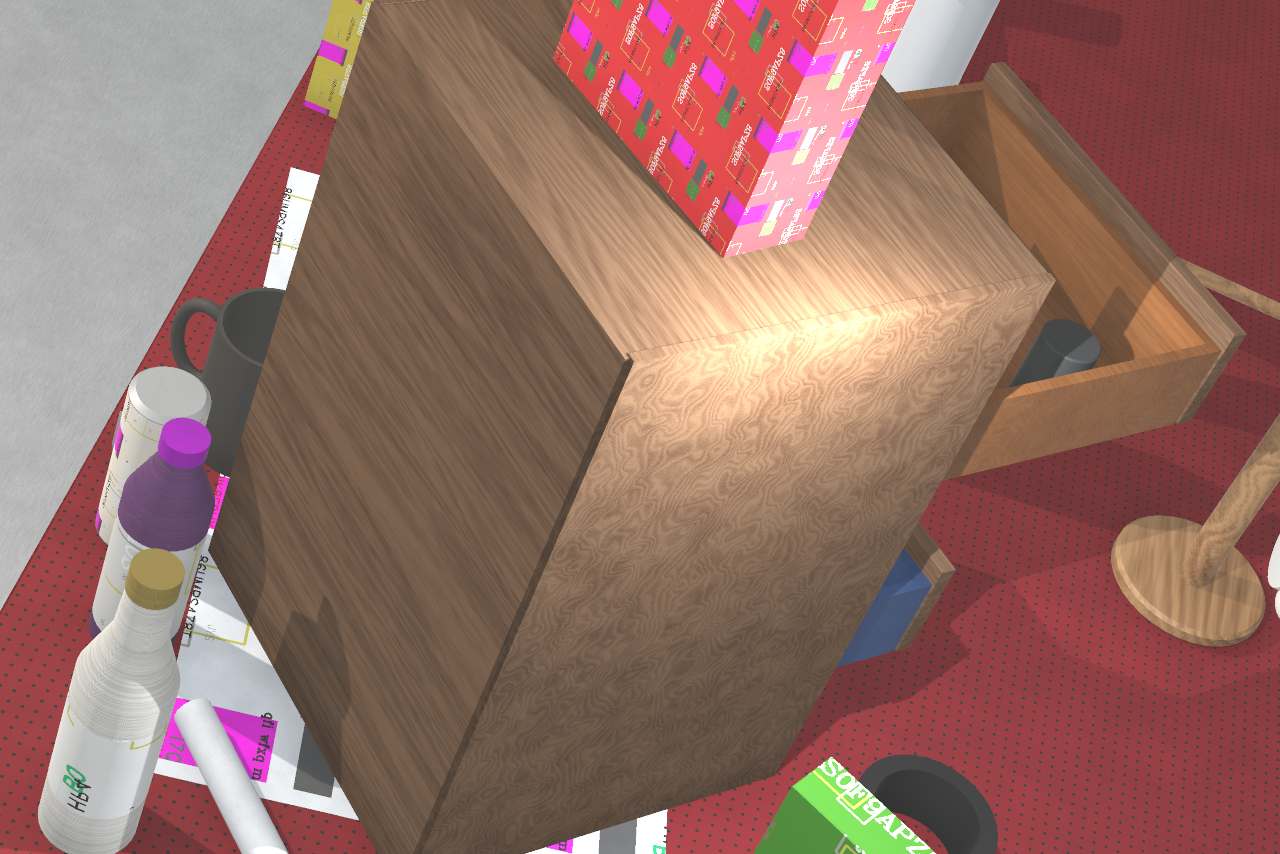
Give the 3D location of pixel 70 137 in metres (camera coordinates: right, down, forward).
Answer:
(-0.686, -0.349, 3.121)

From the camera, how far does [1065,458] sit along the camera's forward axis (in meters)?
2.102

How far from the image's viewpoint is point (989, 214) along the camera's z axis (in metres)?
1.481

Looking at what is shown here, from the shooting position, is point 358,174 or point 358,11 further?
point 358,11

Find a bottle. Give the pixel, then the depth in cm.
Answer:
(116, 716), 145.6 cm

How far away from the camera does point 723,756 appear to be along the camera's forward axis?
1698 millimetres

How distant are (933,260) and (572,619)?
284 mm

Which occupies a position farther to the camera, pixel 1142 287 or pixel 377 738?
pixel 1142 287

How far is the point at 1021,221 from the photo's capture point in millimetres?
1780

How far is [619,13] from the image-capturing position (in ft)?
4.584

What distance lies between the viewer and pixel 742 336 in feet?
4.379

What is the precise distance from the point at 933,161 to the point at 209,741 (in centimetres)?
56.8

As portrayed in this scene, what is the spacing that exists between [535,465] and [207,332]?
1.908 feet

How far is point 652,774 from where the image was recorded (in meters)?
1.662

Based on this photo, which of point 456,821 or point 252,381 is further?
point 252,381

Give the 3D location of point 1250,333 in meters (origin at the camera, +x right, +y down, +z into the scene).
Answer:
(0.544, -0.083, 2.307)

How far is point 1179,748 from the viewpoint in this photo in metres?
1.906

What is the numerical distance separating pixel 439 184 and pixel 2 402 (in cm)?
149.3
